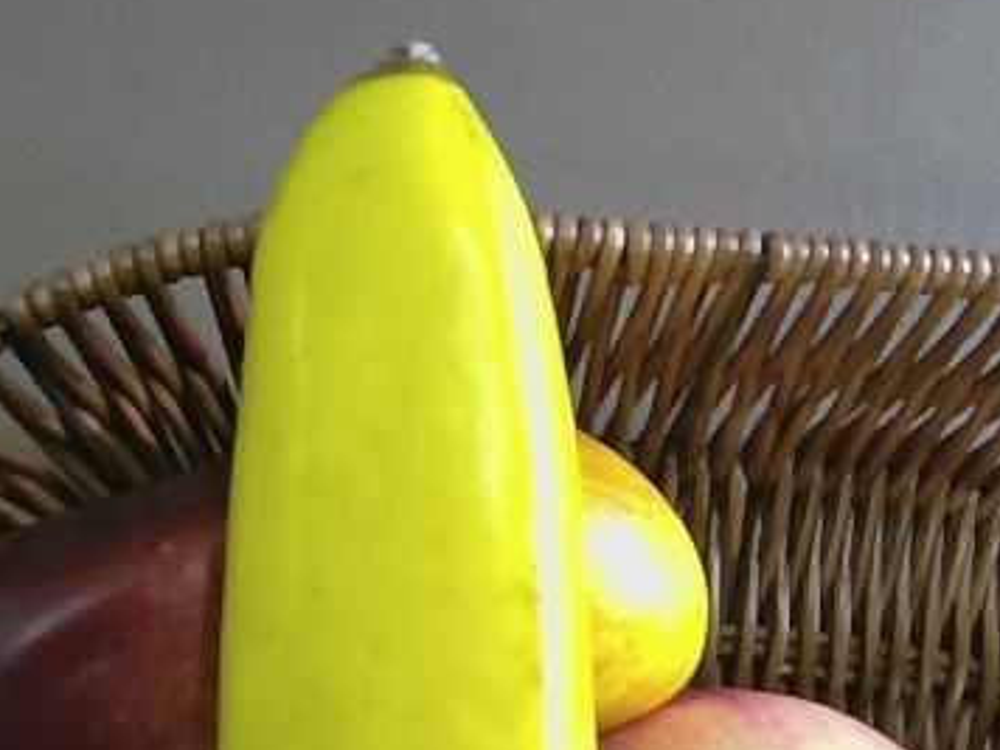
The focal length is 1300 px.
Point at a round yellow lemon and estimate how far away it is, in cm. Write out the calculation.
Pixel: (650, 596)
Endpoints: (638, 469), (656, 707)
Size in pixels = sqrt((656 - 638)**2 + (707 - 469)**2) = 239 px
Physical size ~ 3.4 cm
Distance = focal length * physical size / size in pixels = 1300 * 3.4 / 239 = 18.5 cm
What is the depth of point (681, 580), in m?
0.184
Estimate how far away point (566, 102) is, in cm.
23.0
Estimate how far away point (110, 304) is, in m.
0.181
